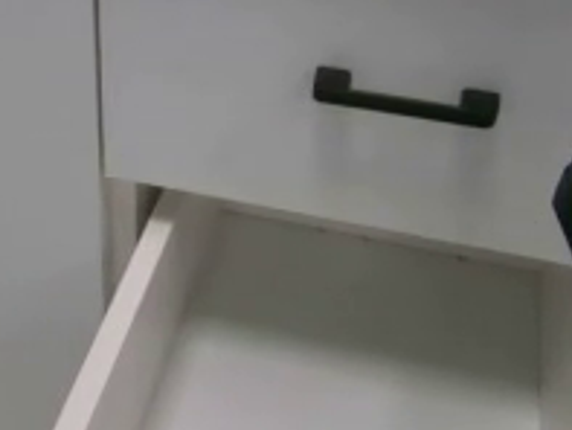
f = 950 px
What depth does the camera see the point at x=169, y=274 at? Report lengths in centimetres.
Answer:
69.1 cm
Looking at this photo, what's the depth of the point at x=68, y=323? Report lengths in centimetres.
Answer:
73.2 cm
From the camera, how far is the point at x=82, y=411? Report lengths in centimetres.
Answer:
54.5 cm
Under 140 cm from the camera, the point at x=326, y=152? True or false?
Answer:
true
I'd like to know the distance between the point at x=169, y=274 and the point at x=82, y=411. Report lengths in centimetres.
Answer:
16.6 cm
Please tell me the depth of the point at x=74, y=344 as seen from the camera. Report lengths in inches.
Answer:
29.4 in
